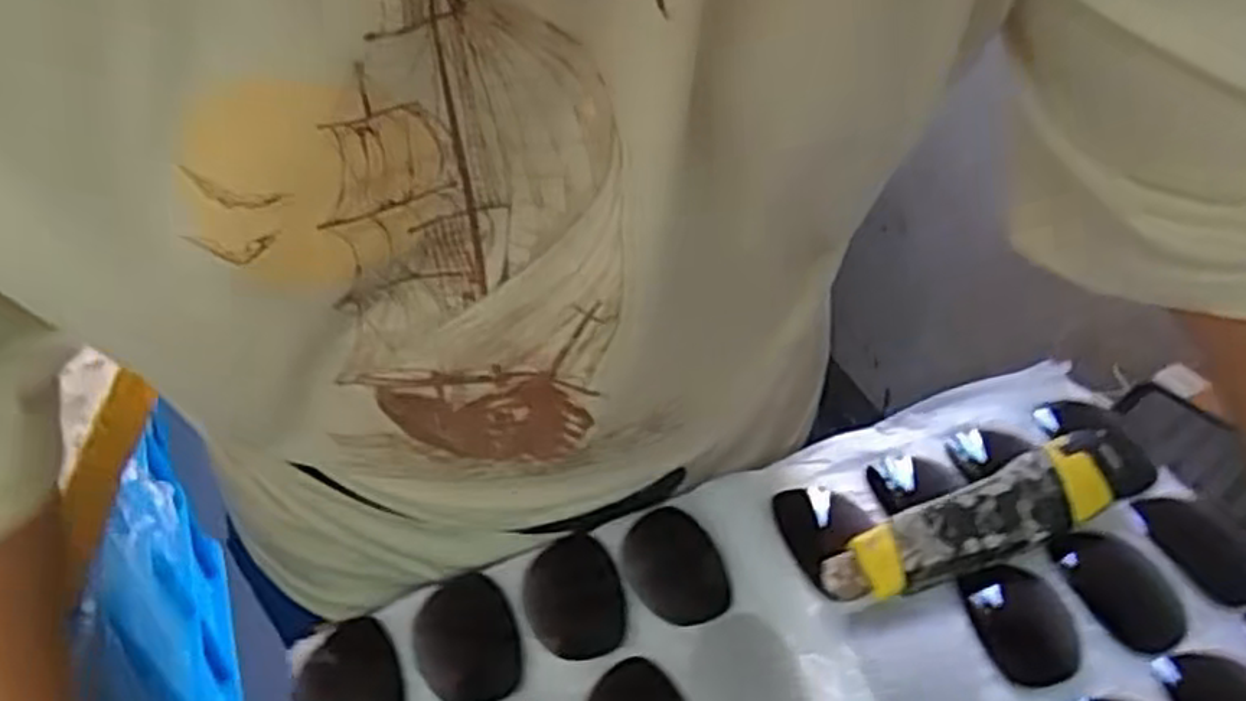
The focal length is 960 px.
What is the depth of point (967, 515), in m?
0.429
